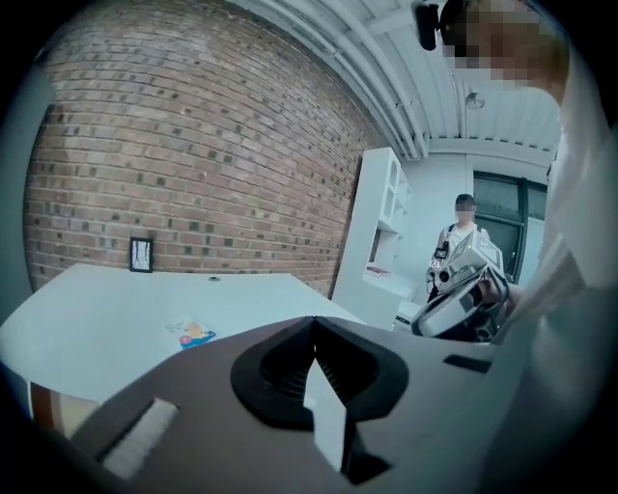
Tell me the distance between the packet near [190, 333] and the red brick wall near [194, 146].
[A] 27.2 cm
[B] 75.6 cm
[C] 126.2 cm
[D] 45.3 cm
[B] 75.6 cm
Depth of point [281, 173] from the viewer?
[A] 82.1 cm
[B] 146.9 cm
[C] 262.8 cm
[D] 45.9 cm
[A] 82.1 cm
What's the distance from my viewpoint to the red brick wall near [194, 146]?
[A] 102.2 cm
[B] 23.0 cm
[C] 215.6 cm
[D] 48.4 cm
[D] 48.4 cm
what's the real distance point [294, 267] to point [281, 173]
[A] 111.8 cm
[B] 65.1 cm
[B] 65.1 cm
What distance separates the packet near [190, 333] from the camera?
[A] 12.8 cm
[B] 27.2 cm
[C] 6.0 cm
[B] 27.2 cm
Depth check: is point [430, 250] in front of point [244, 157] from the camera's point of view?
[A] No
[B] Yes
[A] No
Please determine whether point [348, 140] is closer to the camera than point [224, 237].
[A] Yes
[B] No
[B] No
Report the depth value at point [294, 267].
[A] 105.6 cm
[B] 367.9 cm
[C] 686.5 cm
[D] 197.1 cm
[A] 105.6 cm
